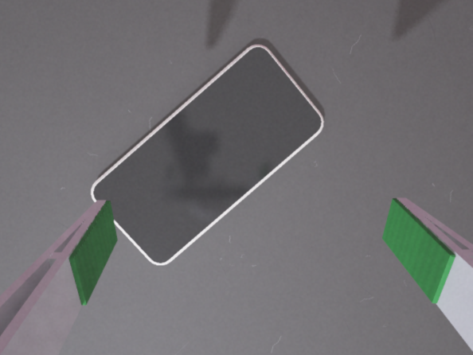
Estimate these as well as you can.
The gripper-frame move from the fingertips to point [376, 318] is 10.6cm right, 13.6cm down and 7.2cm forward.
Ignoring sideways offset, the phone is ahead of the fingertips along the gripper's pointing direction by 10.0cm.
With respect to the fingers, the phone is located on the left.
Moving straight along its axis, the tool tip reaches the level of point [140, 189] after 9.0cm.
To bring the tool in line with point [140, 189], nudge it left.
